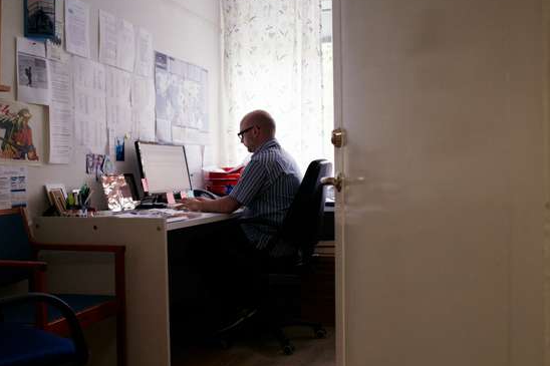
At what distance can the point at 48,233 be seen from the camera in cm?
220

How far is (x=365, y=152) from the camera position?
107 cm

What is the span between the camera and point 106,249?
2.08 m

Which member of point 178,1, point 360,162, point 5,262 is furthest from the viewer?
point 178,1

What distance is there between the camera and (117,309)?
209 cm

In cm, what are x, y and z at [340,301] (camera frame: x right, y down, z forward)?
(15, 27, 122)

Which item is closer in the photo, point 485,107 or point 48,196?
point 485,107

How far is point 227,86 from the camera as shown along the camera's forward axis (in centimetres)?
391

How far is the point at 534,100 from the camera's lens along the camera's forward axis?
60cm

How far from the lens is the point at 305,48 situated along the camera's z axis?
374cm

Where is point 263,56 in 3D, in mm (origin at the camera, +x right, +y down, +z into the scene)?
(-83, -910, 3834)

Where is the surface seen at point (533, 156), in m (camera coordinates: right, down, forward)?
(0.29, -0.03, 0.60)

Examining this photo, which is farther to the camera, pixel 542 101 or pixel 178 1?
pixel 178 1

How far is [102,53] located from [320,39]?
1640mm

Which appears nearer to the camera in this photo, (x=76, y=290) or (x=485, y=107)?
(x=485, y=107)

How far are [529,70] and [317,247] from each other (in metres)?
2.73

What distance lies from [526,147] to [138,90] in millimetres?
2564

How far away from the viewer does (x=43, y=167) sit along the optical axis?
2254 mm

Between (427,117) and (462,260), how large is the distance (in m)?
0.23

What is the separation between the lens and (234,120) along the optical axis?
3.88 m

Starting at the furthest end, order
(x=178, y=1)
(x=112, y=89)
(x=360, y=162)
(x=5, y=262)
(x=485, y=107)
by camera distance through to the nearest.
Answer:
1. (x=178, y=1)
2. (x=112, y=89)
3. (x=5, y=262)
4. (x=360, y=162)
5. (x=485, y=107)

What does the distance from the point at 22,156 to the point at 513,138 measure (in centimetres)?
198

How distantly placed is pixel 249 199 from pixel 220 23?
1808 mm
